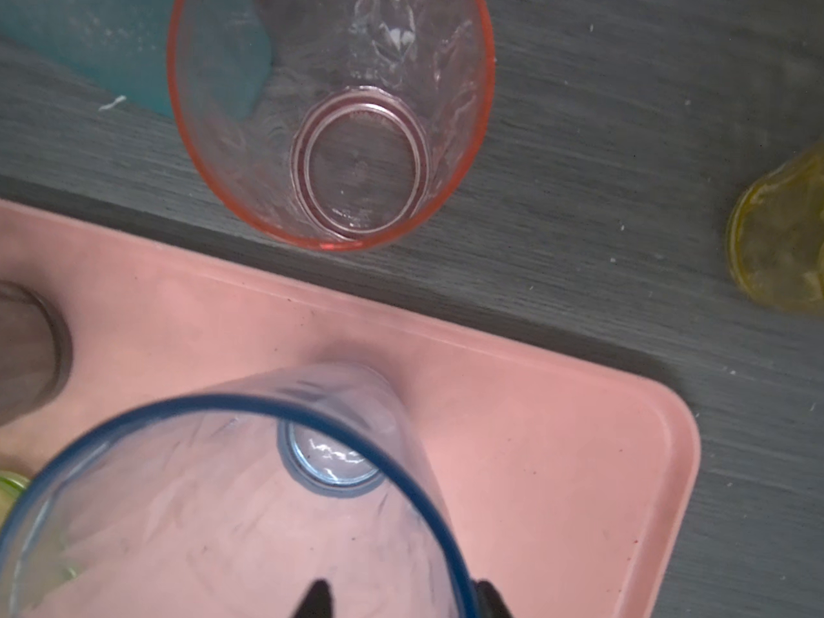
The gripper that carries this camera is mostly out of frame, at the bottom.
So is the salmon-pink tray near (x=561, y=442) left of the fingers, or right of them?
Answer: Right.
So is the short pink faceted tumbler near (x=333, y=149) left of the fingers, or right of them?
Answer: Left.
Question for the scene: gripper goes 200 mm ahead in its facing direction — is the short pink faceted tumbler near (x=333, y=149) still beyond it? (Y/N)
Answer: N.
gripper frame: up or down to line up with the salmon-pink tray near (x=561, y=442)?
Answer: Down.
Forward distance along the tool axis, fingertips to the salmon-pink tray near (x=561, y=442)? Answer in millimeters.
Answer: 108 mm.
